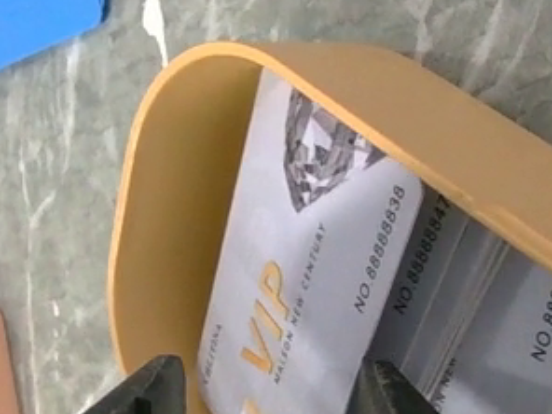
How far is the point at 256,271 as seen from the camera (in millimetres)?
169

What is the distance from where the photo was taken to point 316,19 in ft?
0.626

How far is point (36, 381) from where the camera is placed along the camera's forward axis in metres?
0.347

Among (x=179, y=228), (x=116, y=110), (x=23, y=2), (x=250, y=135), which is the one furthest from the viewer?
(x=23, y=2)

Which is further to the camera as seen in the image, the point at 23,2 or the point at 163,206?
the point at 23,2

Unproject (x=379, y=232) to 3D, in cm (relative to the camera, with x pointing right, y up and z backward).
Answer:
(1.8, -0.5, -14.3)

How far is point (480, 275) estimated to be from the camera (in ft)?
0.475

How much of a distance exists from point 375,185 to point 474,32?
0.040 metres

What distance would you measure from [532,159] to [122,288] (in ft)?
0.326

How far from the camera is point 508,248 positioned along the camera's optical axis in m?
0.141

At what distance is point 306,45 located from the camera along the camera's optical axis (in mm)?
152

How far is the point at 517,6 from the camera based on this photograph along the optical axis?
151 mm

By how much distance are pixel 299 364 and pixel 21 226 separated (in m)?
0.202

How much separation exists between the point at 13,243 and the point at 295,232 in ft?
0.705

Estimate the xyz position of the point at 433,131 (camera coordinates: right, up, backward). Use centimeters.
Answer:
(2.5, 1.2, -12.9)

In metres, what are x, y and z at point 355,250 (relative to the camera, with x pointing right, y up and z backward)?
(0.015, -0.008, -0.147)

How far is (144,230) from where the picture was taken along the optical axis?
18.3 cm

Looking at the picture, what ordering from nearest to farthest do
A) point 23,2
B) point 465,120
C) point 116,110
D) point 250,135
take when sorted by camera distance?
point 465,120 < point 250,135 < point 116,110 < point 23,2

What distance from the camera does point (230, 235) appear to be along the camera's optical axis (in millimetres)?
174

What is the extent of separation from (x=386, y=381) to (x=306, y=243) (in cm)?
3.7

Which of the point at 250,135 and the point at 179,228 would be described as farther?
the point at 179,228

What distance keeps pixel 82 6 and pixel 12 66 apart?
2.62 inches

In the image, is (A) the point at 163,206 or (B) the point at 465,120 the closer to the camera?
(B) the point at 465,120
